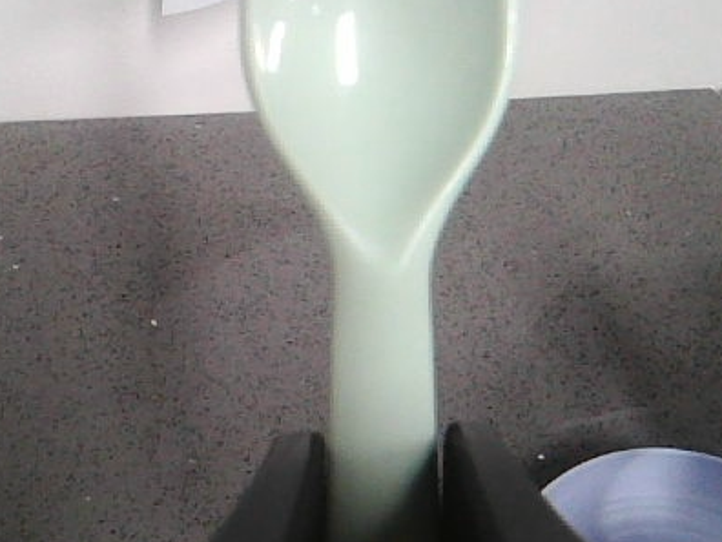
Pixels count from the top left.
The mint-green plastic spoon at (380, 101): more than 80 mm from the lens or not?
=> Yes.
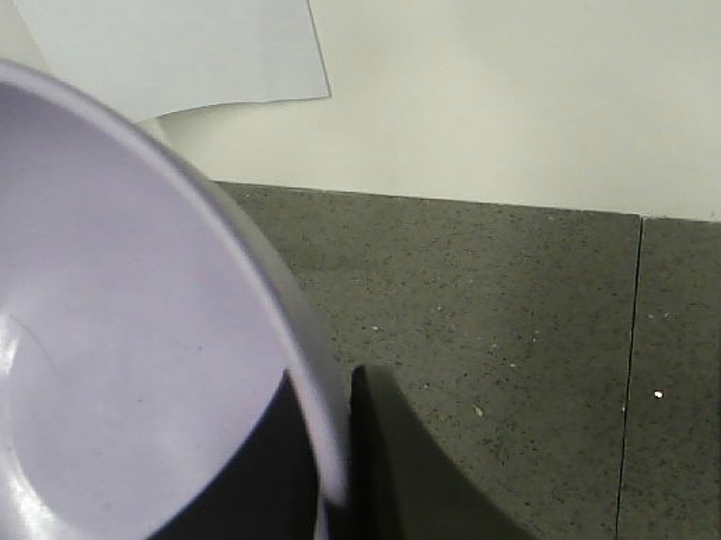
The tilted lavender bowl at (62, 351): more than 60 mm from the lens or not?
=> Yes.
